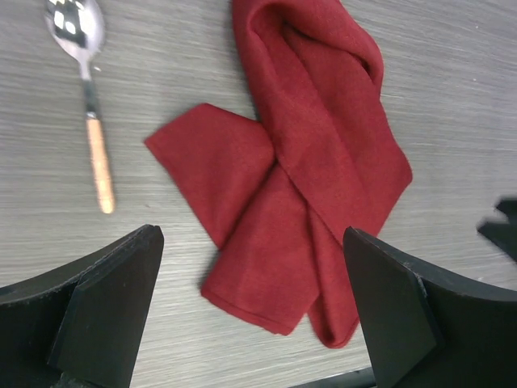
For alignment with the spoon at pixel column 74, row 20, is a left correction of the hand required? Reply YES or NO.
YES.
Work out how far the gripper fingertips are from the cloth at pixel column 275, row 187. Tell me briefly.
Looks like 15.3 centimeters.
Along the gripper's axis, how far is the spoon at pixel column 74, row 20 ahead of the jaws? Tell me briefly.
Something like 15.5 centimeters.
